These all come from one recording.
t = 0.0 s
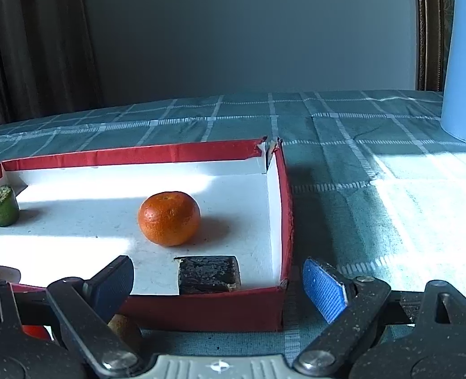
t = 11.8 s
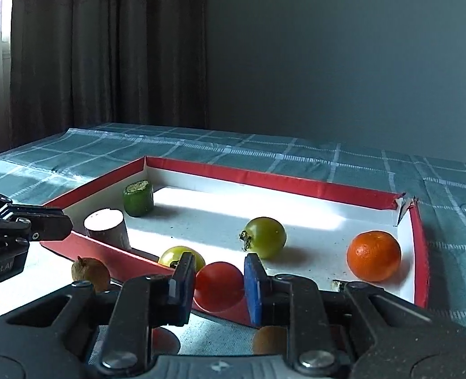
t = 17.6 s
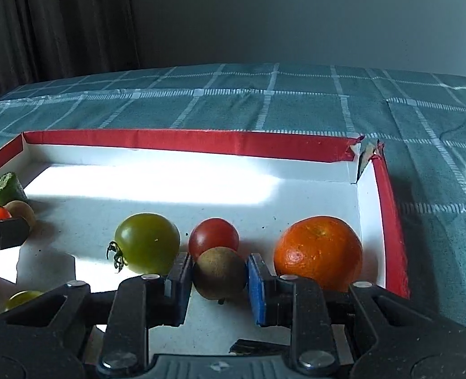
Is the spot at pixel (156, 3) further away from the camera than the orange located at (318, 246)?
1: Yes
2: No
1: Yes
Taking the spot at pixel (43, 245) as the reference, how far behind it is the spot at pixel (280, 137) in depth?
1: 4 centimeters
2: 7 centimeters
1: 4 centimeters
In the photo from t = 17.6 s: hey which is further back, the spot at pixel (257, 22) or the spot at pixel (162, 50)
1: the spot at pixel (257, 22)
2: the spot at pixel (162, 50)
2: the spot at pixel (162, 50)
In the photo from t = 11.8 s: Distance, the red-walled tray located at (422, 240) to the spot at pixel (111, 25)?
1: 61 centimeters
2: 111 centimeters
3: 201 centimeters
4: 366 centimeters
2: 111 centimeters
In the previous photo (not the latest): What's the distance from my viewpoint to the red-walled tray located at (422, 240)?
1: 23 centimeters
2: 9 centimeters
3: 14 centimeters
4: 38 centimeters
1: 23 centimeters
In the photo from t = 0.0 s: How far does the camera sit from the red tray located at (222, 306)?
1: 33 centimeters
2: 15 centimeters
2: 15 centimeters
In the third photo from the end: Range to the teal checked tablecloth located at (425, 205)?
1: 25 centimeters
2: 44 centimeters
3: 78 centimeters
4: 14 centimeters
1: 25 centimeters
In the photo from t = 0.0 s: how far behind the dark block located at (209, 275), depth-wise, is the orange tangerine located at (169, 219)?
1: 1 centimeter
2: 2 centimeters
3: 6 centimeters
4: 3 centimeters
3: 6 centimeters
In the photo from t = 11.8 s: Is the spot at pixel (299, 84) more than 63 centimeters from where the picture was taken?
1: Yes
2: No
1: Yes
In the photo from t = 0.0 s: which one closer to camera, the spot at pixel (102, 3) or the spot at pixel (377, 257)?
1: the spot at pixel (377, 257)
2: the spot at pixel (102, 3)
1: the spot at pixel (377, 257)
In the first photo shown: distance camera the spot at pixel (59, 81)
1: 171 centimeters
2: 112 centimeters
2: 112 centimeters
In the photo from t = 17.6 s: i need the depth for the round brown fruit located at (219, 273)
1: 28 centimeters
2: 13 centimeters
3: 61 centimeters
2: 13 centimeters
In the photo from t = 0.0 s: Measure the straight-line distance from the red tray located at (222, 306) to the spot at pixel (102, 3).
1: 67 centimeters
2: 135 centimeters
2: 135 centimeters
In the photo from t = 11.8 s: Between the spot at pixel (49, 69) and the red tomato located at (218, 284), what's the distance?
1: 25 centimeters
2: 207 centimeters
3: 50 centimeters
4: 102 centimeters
4: 102 centimeters
